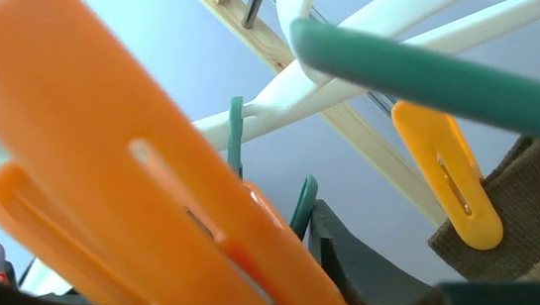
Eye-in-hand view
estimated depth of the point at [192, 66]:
722 millimeters
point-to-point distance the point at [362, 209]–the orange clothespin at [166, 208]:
718 millimeters
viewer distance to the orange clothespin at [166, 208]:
52 millimeters
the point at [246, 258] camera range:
56 millimeters
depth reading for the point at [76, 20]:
48 millimeters
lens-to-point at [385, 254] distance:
736 millimeters
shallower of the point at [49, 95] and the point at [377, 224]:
The point at [49, 95]
